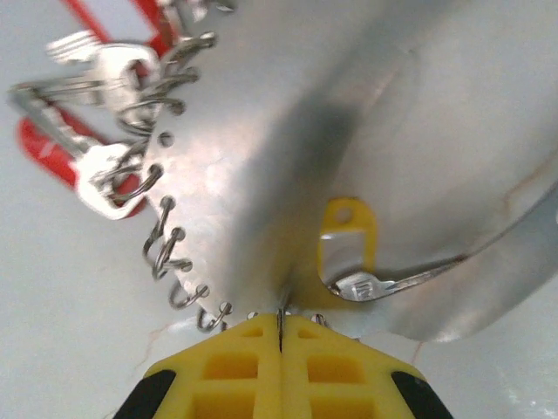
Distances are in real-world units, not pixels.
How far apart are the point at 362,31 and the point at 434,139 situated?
39 mm

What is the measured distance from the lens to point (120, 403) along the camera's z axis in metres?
0.157

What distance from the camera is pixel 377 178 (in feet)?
0.357

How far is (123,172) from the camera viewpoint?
11.5cm

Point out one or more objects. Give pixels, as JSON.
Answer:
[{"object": "keyring", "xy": [350, 215]}]

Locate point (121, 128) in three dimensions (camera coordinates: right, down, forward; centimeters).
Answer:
(-5.1, -2.7, 11.2)

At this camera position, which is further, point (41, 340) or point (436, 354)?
point (41, 340)

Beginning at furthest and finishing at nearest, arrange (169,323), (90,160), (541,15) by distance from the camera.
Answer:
(169,323)
(90,160)
(541,15)

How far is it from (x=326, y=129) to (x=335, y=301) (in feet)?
0.185

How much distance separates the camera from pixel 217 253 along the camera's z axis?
10.9cm

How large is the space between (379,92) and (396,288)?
0.208ft

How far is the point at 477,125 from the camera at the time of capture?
0.336 feet

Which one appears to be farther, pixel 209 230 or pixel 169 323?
pixel 169 323

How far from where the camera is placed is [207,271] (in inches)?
4.36

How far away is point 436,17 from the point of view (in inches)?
3.71

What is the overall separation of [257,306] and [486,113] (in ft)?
0.301

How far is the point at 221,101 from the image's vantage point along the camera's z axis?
0.326 feet

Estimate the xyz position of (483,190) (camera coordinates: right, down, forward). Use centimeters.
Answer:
(6.4, -0.6, 10.6)
